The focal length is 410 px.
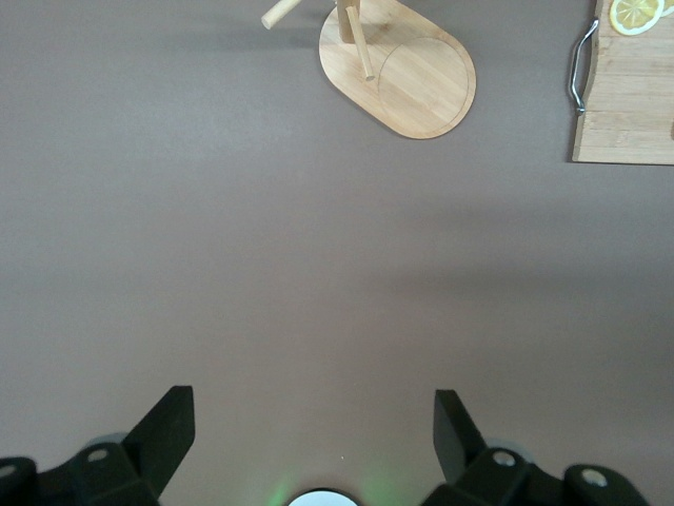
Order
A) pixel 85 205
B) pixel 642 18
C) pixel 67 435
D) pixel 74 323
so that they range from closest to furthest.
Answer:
pixel 642 18 < pixel 85 205 < pixel 74 323 < pixel 67 435

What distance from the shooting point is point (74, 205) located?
0.59 m

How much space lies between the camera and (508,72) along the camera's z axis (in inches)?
21.31

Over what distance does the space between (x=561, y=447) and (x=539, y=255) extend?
0.33m

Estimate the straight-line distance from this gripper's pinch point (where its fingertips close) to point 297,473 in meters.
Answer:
0.61

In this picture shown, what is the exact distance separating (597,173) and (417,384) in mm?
406

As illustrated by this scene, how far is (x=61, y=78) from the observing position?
1.816 feet

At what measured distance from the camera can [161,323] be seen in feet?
2.07

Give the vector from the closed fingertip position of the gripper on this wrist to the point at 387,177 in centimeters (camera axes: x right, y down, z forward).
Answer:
(7.6, -17.5, 41.1)

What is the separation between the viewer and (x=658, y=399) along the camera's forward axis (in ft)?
2.11

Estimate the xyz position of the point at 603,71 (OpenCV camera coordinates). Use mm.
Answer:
(341, -241, 523)

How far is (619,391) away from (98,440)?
0.86 metres

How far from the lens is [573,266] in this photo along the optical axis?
59.9 cm

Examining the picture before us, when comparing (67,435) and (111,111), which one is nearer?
(111,111)

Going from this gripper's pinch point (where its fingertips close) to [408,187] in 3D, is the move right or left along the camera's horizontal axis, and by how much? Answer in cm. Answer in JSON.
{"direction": "right", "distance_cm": 10.6}

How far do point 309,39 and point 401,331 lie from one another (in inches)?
17.07

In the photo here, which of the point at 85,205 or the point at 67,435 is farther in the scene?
the point at 67,435

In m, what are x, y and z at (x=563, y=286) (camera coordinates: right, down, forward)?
(0.334, 0.043, 0.606)

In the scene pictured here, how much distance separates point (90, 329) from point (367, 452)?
48.7cm

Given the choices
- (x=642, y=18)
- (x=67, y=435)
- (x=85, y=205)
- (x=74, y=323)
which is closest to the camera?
(x=642, y=18)

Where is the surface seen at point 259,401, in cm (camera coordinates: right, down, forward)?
(-13.0, 23.2, 65.8)

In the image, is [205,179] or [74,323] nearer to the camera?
[205,179]

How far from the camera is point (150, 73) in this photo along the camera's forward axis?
55.0cm

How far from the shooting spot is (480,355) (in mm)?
633

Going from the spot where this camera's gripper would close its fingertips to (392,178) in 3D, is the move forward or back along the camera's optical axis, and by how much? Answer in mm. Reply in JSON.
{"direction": "forward", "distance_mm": 411}

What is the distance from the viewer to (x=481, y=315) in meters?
0.62

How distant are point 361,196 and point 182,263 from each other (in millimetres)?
284
